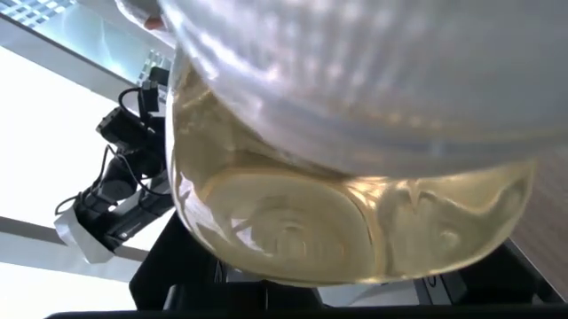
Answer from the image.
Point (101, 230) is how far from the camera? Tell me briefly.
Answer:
I'd say 0.594 meters.
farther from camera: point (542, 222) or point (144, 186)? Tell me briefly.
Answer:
Point (144, 186) is farther.
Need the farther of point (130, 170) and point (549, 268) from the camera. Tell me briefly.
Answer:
Point (130, 170), it's more distant.
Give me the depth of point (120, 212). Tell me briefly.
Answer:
It's roughly 0.595 meters from the lens.
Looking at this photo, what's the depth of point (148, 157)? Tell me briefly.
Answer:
The camera is 0.545 meters from point (148, 157).
